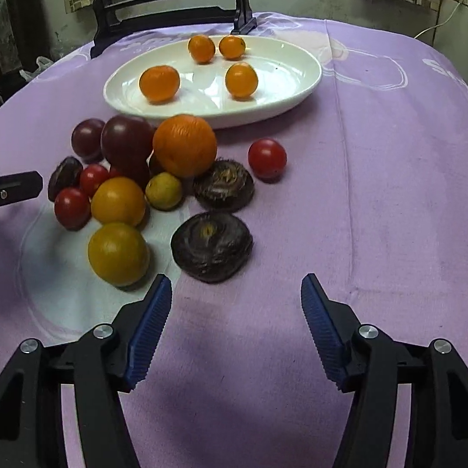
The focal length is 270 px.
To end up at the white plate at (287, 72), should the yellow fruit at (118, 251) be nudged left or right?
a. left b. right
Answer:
b
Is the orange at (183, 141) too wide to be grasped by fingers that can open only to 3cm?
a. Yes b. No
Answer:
a
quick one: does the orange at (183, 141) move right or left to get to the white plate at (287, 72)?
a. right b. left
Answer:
a
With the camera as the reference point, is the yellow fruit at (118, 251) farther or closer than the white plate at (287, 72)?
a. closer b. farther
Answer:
a
